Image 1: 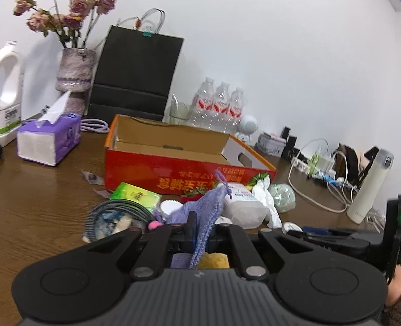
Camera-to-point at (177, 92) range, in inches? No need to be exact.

27in

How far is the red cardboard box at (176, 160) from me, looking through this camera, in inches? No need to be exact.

11in

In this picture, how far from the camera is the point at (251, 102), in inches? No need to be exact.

30in

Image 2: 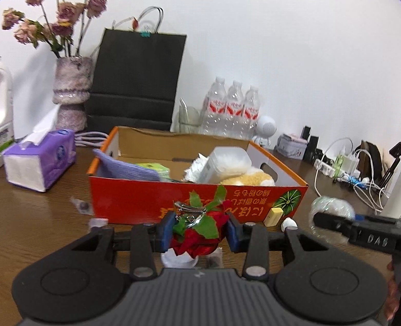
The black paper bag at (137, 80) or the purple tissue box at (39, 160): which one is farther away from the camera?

The black paper bag

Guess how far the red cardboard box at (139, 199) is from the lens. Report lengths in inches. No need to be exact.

8in

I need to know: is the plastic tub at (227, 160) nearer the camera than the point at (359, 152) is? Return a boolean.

True

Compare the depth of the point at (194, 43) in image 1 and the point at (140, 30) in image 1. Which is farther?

The point at (194, 43) in image 1

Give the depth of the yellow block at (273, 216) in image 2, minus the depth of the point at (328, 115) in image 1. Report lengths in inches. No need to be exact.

-24in

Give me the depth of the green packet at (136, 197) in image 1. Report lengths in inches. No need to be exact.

10in

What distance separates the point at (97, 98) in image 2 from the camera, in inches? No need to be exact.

19in

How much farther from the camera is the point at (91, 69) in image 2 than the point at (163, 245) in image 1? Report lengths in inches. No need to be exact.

16in

